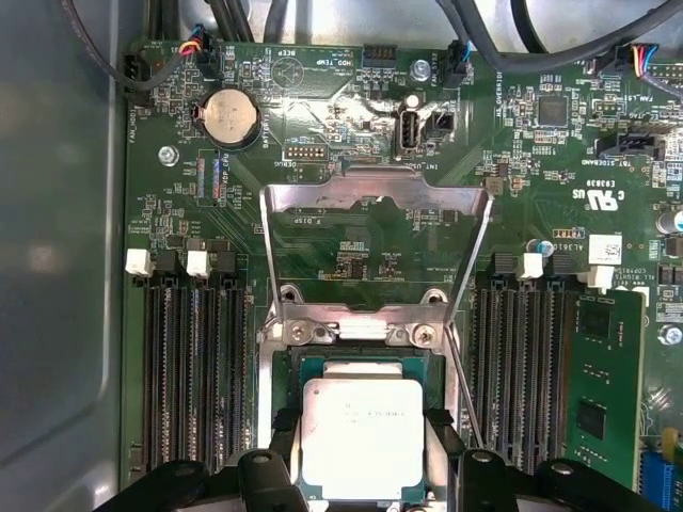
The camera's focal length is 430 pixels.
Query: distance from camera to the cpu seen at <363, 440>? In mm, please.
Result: 152 mm
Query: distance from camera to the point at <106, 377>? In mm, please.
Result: 152 mm
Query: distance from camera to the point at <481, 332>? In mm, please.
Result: 160 mm
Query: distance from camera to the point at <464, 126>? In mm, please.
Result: 161 mm
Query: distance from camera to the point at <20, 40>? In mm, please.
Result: 108 mm
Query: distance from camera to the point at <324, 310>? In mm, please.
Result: 156 mm
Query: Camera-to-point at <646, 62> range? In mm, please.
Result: 144 mm
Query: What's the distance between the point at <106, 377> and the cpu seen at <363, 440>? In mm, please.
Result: 96 mm
